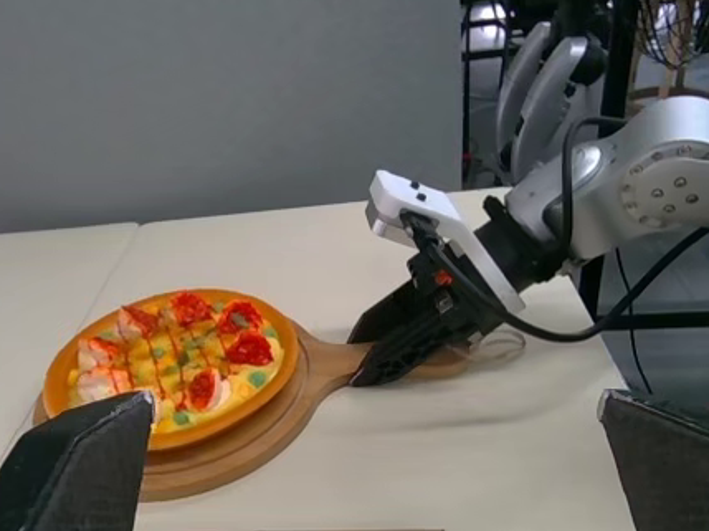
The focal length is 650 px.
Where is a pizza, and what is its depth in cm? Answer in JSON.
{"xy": [204, 353], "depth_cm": 44.1}
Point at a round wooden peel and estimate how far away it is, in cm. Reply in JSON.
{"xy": [195, 468], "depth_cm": 38.2}
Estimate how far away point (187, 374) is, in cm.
42.5
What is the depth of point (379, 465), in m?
0.376
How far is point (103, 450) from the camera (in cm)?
7.9
